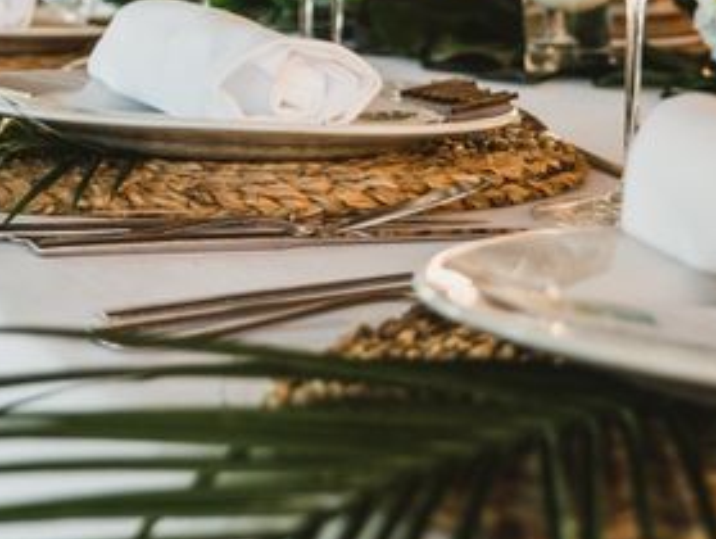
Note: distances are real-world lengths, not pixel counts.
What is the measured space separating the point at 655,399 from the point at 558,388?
0.03m

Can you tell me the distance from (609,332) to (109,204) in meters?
0.41

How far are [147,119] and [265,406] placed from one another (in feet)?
1.49

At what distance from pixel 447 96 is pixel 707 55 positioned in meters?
0.47

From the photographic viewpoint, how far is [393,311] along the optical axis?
2.66 feet

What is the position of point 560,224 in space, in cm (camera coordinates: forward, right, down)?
(100, 10, -2)

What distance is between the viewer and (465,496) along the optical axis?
1.84 ft

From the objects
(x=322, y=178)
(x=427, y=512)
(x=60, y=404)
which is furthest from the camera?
(x=322, y=178)

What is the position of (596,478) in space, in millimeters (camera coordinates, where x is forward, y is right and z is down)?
(561, 63, 55)

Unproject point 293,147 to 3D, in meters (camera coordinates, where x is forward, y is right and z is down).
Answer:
(1.08, -0.03, -0.06)

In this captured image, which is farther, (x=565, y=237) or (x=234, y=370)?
(x=565, y=237)

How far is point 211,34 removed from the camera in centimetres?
111

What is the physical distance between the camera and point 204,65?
3.56 feet

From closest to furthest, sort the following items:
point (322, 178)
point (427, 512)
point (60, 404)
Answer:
1. point (427, 512)
2. point (60, 404)
3. point (322, 178)

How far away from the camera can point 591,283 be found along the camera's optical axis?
744 mm

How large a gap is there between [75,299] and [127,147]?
238mm

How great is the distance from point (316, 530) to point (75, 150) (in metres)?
0.63

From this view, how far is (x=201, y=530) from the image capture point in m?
0.56

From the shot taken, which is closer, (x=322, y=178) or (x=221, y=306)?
(x=221, y=306)

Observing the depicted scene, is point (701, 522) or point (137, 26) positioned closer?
point (701, 522)

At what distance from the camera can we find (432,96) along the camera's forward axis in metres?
1.23

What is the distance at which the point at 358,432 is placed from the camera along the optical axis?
57 centimetres

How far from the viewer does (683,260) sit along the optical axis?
783 millimetres
